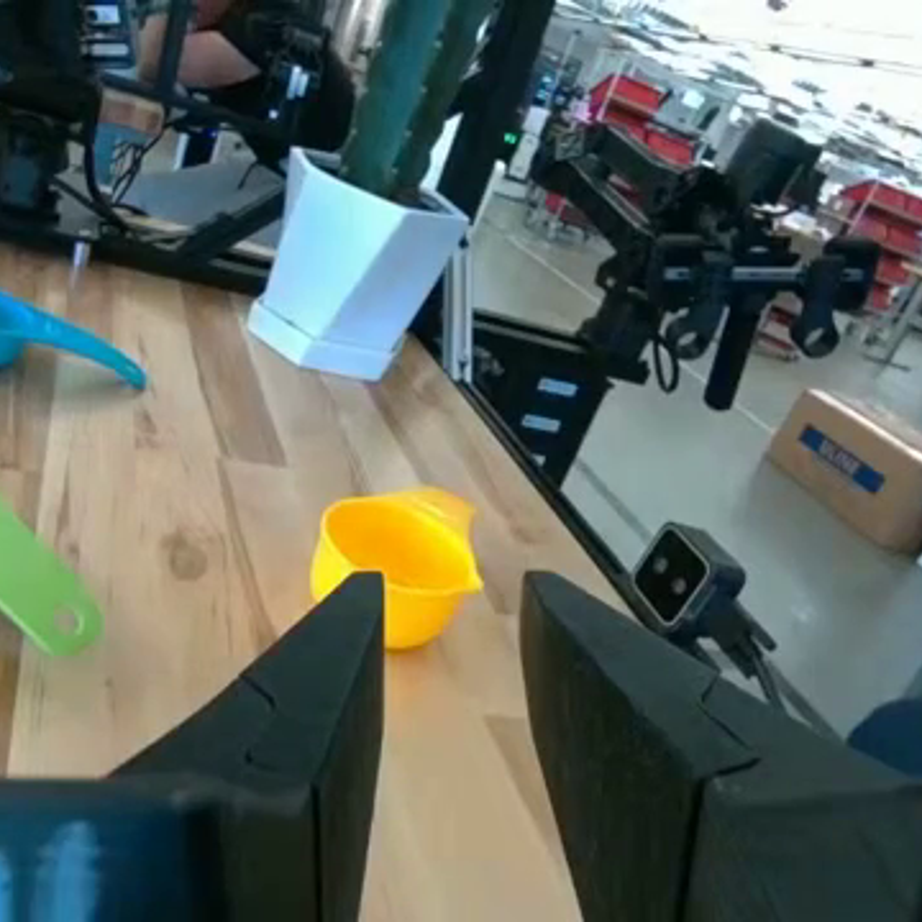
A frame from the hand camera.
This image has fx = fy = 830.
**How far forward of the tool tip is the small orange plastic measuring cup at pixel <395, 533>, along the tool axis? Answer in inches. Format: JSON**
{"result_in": 10.5}

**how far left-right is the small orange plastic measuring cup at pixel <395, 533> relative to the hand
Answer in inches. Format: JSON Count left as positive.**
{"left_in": 0.3}

